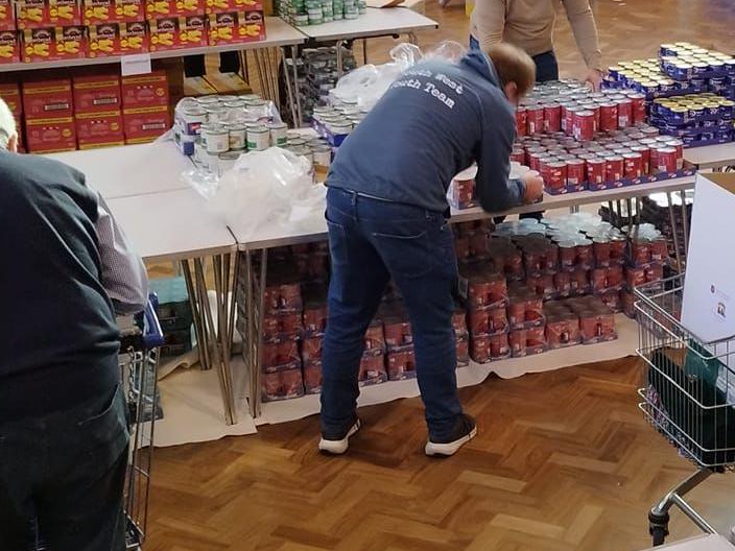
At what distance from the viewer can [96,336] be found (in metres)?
3.73

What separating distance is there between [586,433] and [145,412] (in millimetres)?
1838

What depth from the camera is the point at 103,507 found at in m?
3.89

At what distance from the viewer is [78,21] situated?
8042 mm

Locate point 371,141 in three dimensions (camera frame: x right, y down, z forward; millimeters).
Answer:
(17, -448, 5161)

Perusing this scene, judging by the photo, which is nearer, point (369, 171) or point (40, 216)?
point (40, 216)

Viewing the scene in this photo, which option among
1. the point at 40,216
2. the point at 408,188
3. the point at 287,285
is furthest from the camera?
the point at 287,285

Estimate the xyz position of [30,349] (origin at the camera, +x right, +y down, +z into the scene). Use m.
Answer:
(-0.76, 0.17, 3.64)

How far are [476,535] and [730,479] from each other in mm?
943

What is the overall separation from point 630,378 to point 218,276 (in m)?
1.70

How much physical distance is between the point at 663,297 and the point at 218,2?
443 cm

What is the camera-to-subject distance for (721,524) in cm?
495

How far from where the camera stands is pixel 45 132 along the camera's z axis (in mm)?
8266

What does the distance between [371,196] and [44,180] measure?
164cm

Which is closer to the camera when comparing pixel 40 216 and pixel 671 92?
pixel 40 216

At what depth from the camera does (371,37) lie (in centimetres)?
901

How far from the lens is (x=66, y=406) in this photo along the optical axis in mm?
3716

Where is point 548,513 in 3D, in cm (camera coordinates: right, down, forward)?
(61, 81, 514)

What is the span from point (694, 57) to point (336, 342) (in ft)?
8.00

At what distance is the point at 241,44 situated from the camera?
8.21 m

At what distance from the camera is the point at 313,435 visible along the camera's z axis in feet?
19.3

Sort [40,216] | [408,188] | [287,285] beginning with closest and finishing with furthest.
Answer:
1. [40,216]
2. [408,188]
3. [287,285]

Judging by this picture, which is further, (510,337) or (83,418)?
(510,337)
